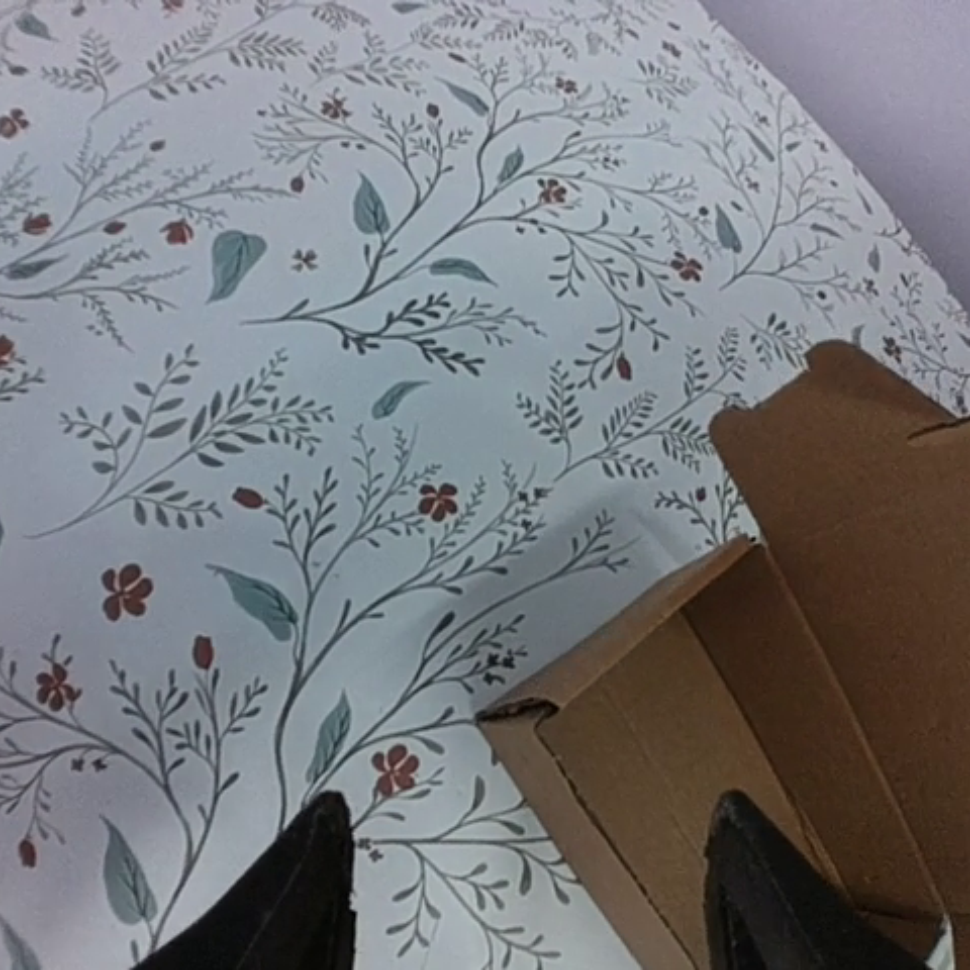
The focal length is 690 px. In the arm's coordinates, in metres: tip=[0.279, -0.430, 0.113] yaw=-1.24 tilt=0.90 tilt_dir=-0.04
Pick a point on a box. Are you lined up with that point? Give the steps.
Box: at (936, 686)
Where the gripper would land if lowered vertically: (371, 781)
Gap right in the picture ≈ 0.142 m
Gap up in the picture ≈ 0.022 m
Picture right, in the arm's axes = (cos(yaw), sin(yaw)) = (cos(-1.24), sin(-1.24)) = (0.325, -0.946)
Picture up, in the arm's axes = (-sin(yaw), cos(yaw)) = (0.946, 0.325)
Move = gap right · picture right + gap up · picture up = 0.142 · (0.325, -0.946) + 0.022 · (0.946, 0.325) = (0.067, -0.127) m
New position = tip + move = (0.279, -0.430) + (0.067, -0.127) = (0.346, -0.557) m
Length of the move = √(0.067² + (-0.127)²) = 0.144 m
Lined up (within 0.02 m)? 0.144 ≥ 0.02, so no
